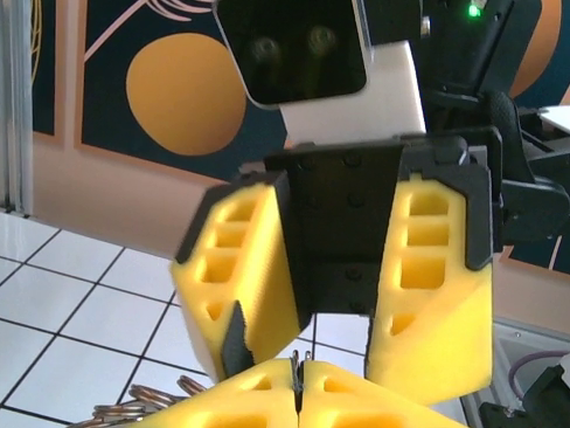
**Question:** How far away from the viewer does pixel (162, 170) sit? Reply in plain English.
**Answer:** From where the picture was taken, pixel (162, 170) is about 28.6 inches away.

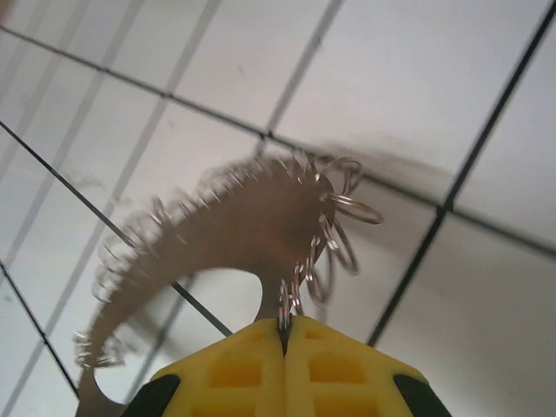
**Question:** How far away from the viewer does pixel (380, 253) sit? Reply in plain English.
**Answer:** From where the picture was taken, pixel (380, 253) is about 5.7 inches away.

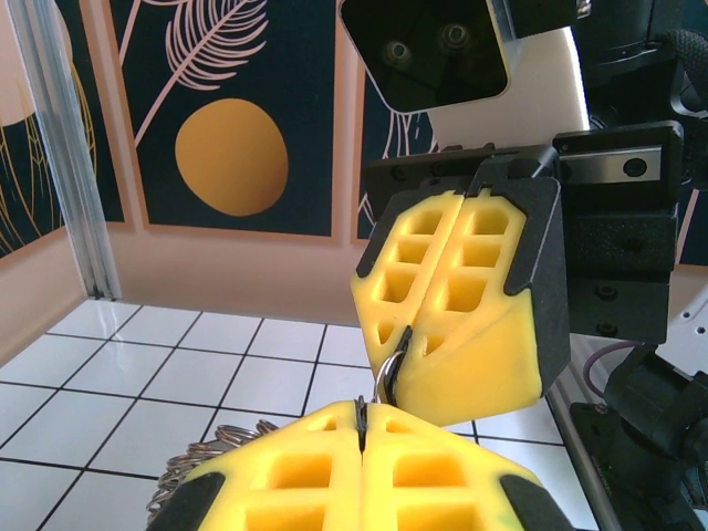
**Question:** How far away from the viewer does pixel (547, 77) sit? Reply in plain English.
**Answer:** From where the picture was taken, pixel (547, 77) is about 5.2 inches away.

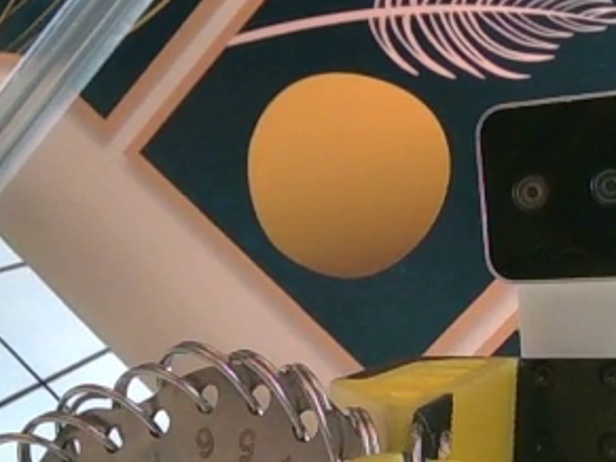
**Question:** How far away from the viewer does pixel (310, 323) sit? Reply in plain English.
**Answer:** From where the picture was taken, pixel (310, 323) is about 29.5 inches away.

